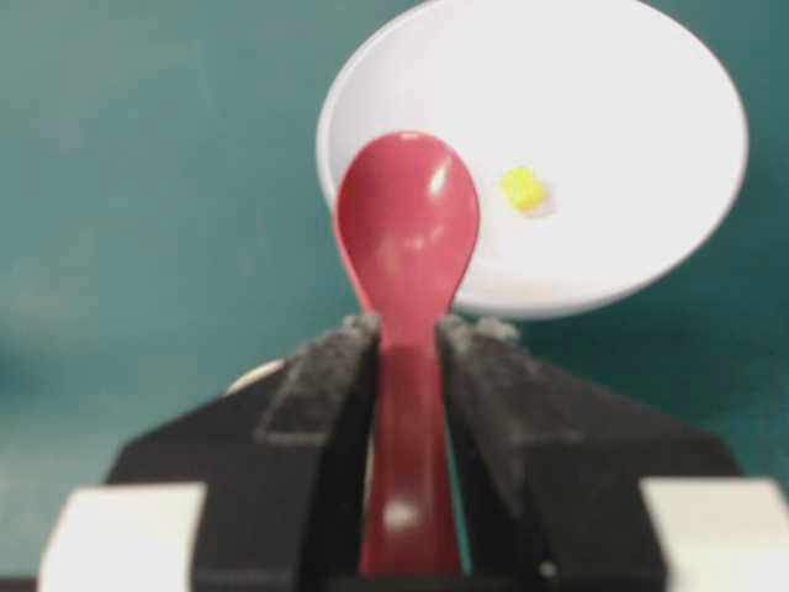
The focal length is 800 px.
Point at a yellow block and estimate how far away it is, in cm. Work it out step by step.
Pixel: (523, 189)
Endpoints: (508, 171), (536, 206)
Size in the image = √((536 - 508)² + (206 - 171)²) = 45 px
Real size ≈ 1.9 cm
Distance = focal length · real size / size in the image = 800 · 1.9 / 45 = 33.8 cm
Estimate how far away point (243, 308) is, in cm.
35.4
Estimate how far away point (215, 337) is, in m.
0.349
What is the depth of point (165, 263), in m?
0.369
